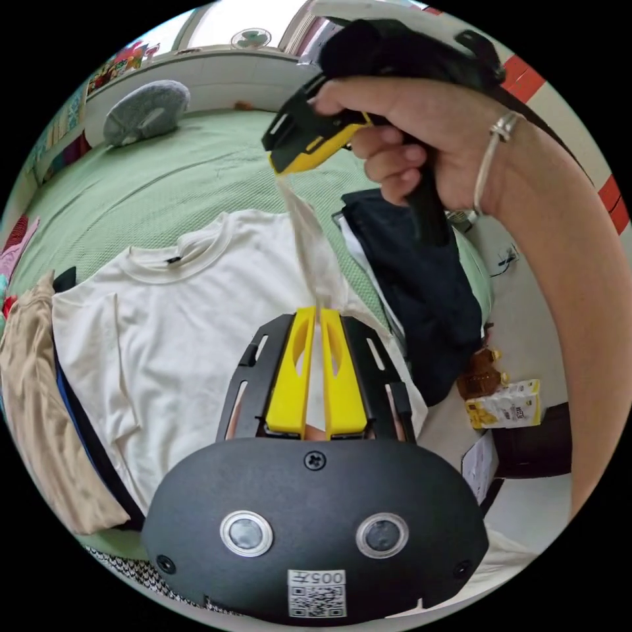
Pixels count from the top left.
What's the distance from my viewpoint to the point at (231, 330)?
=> 27.1 cm
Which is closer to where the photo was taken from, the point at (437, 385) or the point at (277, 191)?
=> The point at (437, 385)
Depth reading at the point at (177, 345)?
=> 23.3 cm
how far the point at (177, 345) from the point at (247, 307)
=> 12.9 cm
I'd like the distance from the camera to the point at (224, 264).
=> 29.8 cm
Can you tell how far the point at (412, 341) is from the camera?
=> 32.5 cm
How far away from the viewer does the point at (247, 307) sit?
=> 29.1 cm
